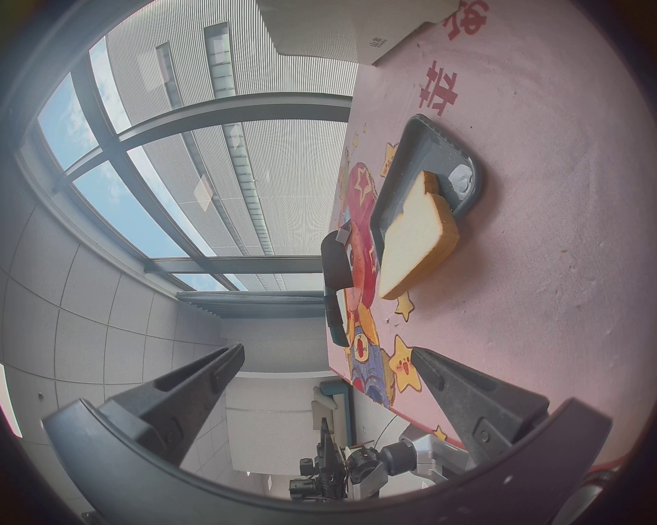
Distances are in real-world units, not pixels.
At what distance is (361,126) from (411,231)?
11.86 inches

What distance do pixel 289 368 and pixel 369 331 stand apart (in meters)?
3.829

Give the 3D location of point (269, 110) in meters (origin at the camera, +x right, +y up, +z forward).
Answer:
(-0.227, 0.587, 0.537)

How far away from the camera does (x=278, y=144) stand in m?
0.763

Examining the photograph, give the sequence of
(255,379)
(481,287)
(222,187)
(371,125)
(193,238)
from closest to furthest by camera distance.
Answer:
1. (481,287)
2. (371,125)
3. (222,187)
4. (193,238)
5. (255,379)

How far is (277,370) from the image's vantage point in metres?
3.297

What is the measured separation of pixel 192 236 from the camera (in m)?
1.324

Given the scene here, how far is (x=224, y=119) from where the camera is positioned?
1.732 feet

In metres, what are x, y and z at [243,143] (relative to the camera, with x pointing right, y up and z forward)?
(-0.415, 0.588, 0.724)

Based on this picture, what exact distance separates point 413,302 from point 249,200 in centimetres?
118.8

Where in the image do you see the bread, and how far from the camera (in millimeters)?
(417, 237), 113 millimeters

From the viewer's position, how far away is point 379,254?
22.0 cm

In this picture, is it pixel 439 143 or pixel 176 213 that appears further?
pixel 176 213

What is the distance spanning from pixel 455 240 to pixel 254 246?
1.709 meters

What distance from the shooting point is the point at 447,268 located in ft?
0.390

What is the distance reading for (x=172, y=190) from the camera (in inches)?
34.36

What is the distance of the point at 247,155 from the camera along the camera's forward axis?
0.789 m

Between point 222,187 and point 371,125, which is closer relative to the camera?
point 371,125
